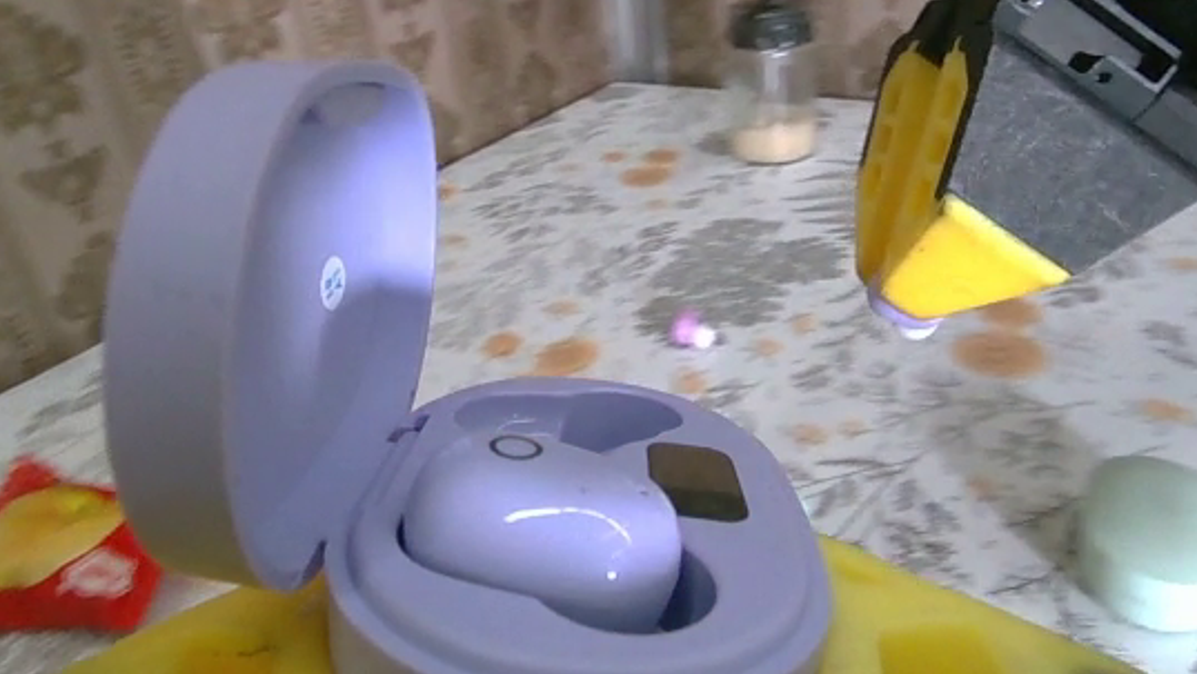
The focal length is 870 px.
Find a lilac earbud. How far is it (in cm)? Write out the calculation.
Position in the image: (528, 514)
Endpoints: (419, 477), (679, 570)
Size in the image = √((679 − 419)² + (570 − 477)²) = 276 px
Actual size ≈ 2.0 cm
Distance = focal length × actual size ÷ size in the image = 870 × 2.0 ÷ 276 = 6.3 cm
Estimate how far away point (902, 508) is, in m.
0.319
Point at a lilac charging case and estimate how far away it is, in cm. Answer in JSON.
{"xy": [272, 274], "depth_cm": 7.2}
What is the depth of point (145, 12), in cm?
51.9
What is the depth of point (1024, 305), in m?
0.430
